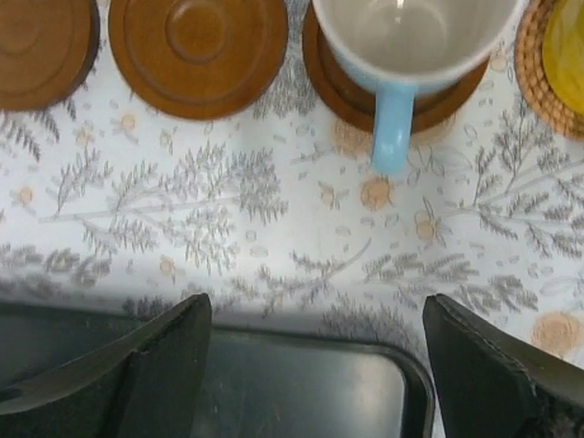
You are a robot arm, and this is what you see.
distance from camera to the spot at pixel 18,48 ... 32.8 centimeters
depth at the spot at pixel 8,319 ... 35.2 centimeters
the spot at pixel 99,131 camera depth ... 33.1 centimeters
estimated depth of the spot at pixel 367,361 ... 31.6 centimeters
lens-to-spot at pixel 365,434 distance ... 32.1 centimeters
